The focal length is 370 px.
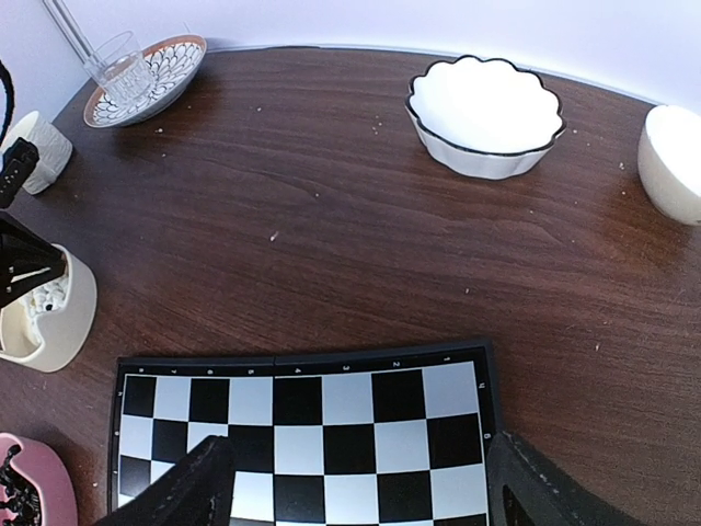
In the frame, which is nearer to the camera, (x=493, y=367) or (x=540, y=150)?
(x=493, y=367)

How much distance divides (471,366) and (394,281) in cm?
8.5

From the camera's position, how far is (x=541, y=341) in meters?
0.233

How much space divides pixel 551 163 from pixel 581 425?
0.740 ft

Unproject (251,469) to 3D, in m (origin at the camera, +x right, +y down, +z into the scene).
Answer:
(-0.066, 0.132, 0.204)

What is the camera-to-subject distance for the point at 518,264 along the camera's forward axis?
0.262m

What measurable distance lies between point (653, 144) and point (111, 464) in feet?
1.611

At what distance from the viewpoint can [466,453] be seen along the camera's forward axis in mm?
193

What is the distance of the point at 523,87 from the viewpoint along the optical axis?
11.97 inches

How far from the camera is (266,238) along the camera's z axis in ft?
0.996

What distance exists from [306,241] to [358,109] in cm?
16.4

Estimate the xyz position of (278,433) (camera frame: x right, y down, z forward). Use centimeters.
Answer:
(-4.9, 10.9, 21.4)

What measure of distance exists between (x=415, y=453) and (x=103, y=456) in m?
0.251

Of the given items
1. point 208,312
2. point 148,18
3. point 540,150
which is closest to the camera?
point 540,150

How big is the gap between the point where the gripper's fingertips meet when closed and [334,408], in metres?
0.131

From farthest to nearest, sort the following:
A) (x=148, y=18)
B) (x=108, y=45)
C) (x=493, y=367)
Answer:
1. (x=148, y=18)
2. (x=108, y=45)
3. (x=493, y=367)

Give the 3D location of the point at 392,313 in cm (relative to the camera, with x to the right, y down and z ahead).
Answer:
(2.6, 3.7, 25.9)

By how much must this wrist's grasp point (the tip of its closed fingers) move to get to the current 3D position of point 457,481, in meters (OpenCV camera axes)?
(0.057, 0.074, 0.094)

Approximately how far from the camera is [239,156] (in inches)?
14.07

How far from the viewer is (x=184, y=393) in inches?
9.15

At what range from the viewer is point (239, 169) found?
347mm

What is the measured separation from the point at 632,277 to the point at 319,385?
254mm

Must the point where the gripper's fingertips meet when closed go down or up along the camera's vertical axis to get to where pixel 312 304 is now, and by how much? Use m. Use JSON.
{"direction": "up", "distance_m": 0.023}

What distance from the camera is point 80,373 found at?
10.50 inches

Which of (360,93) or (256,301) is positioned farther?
(360,93)

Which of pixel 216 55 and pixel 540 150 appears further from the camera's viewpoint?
pixel 216 55

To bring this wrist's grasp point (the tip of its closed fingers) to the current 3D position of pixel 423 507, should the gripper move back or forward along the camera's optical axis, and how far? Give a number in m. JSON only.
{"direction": "forward", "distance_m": 0.089}
